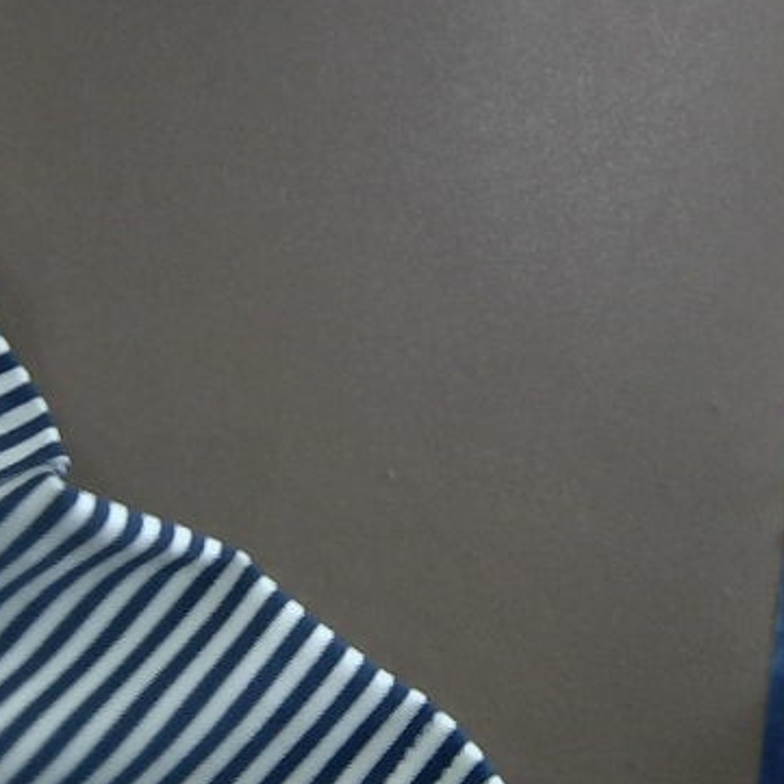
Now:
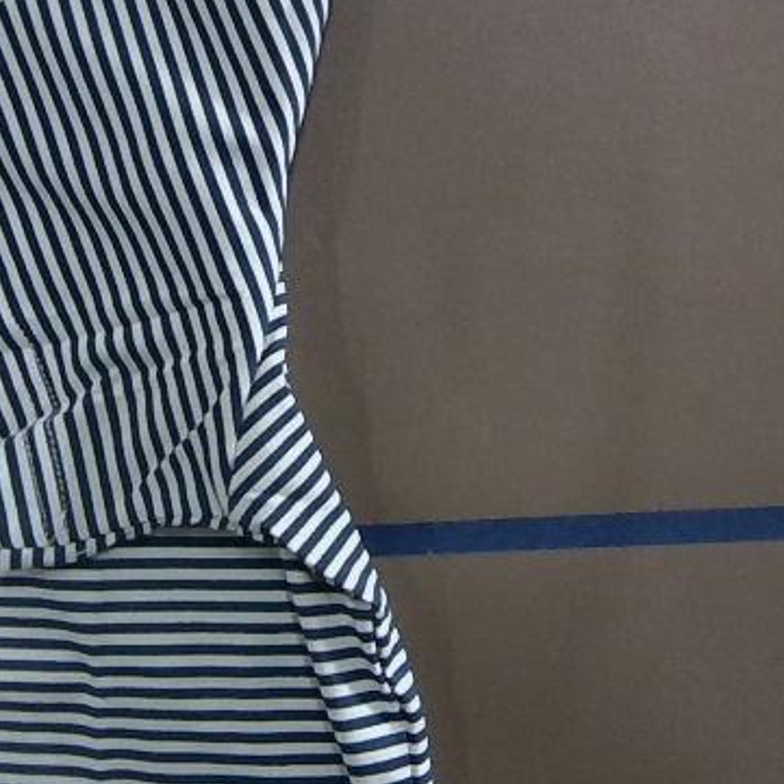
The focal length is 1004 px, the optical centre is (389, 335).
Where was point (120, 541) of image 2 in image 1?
out of view
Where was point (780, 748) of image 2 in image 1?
out of view
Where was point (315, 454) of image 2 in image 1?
out of view
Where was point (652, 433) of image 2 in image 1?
out of view
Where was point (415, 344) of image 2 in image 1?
out of view
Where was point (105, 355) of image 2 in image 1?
out of view
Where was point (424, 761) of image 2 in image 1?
out of view
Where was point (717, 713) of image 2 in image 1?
out of view
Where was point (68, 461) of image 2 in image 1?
out of view
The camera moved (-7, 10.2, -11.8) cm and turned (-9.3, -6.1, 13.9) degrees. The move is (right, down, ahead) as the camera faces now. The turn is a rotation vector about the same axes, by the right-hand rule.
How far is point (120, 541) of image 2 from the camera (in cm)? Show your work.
Same point in image 1: out of view, so can't triangulate
Depth by eye ≈ 29.7 cm
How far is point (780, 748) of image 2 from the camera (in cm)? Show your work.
Same point in image 1: out of view, so can't triangulate
Depth by eye ≈ 28.8 cm
